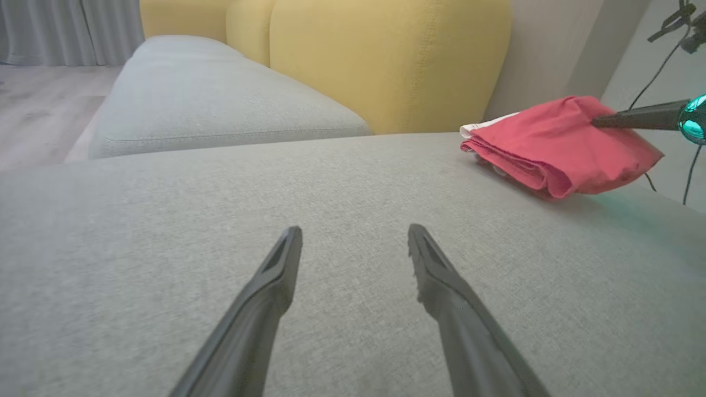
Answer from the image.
Guess how far the point at 246,261 is from the lens.
Answer:
about 17.3 cm
Guess how far the point at 582,201 is from the lens.
Answer:
about 32.7 cm
Guess how far the point at 399,248 is from the lens.
Answer:
about 20.2 cm
Guess how far the point at 404,23 is from the lens.
Answer:
about 56.9 cm
Guess how far the point at 313,376 is from the lens.
Answer:
about 12.3 cm
Guess how far the point at 57,112 is from the lens.
Answer:
about 134.0 cm
From the point at 246,261, how far is the point at 290,57?
Answer:
about 110.3 cm
